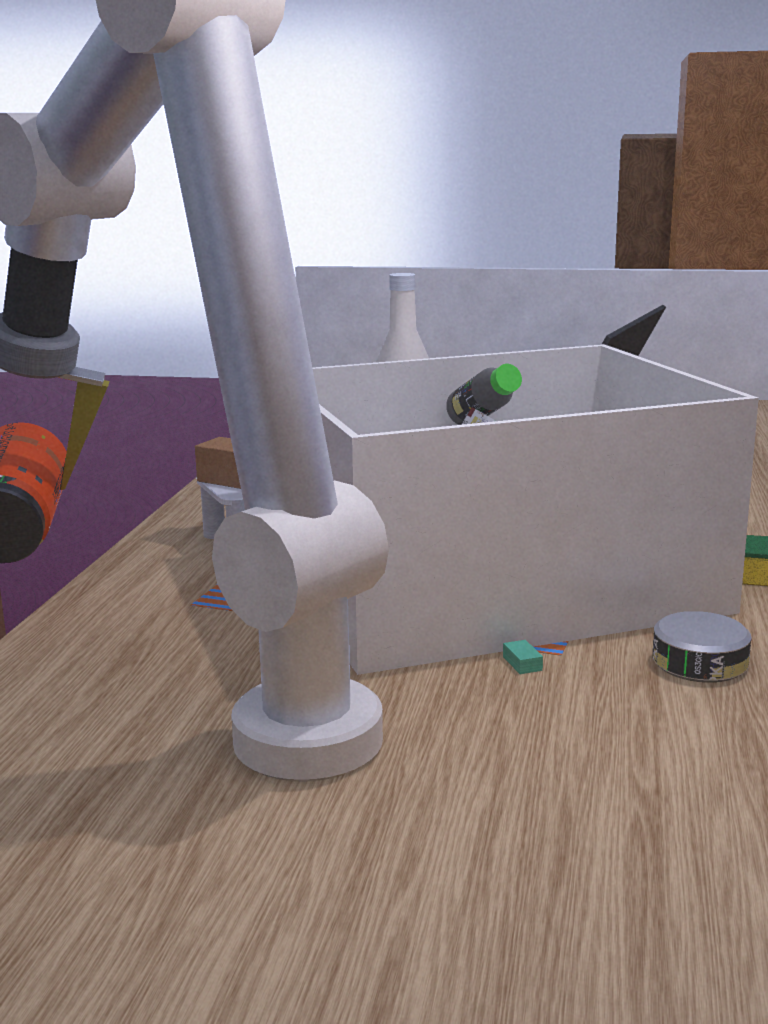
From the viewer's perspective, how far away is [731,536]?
1147 millimetres

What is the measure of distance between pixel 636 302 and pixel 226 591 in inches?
53.50

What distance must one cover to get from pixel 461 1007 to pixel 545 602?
0.491m

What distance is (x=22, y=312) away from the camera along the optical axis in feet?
3.386

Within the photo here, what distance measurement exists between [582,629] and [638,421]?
0.205 metres

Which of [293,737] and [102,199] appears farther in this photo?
[102,199]

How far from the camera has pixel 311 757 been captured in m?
0.880

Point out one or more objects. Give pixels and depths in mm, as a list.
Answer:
- can (701, 646): 1026 mm

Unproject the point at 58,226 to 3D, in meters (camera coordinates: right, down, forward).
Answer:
(-0.274, -0.241, 0.993)

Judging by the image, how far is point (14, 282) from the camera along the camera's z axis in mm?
1025

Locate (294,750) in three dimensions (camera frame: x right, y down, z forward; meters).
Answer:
(-0.067, 0.178, 0.878)

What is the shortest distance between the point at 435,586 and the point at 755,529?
540mm

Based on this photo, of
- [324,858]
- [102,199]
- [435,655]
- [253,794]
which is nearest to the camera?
[324,858]

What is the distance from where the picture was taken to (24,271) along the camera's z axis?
3.332 feet

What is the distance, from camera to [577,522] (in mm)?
1086

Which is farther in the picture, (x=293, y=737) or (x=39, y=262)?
(x=39, y=262)

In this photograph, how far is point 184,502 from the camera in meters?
1.549

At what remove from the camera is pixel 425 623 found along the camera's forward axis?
41.97 inches
